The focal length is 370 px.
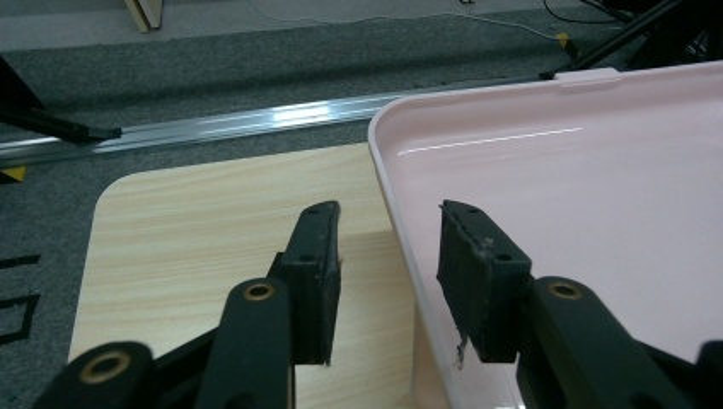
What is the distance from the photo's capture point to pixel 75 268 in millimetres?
837

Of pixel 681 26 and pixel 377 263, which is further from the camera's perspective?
pixel 681 26

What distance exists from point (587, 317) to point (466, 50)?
55.56 inches

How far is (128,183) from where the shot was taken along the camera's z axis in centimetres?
24.5

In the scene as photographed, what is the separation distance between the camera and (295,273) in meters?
0.07

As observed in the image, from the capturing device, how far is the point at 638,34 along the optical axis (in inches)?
43.73

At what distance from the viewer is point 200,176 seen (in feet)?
0.82

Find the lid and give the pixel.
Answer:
(580,213)

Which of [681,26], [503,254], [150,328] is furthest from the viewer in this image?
[681,26]

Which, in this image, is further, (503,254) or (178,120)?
(178,120)

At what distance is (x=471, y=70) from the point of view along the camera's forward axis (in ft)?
4.12

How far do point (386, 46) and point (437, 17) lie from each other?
27.2 centimetres

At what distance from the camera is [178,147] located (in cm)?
102.6

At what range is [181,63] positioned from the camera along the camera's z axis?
1194 millimetres

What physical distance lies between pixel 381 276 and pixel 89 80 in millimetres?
1323

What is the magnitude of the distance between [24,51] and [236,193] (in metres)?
1.46

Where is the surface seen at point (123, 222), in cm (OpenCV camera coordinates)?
(-14.9, 1.1, 23.1)

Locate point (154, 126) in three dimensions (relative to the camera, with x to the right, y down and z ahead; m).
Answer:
(-0.585, -0.221, 1.040)
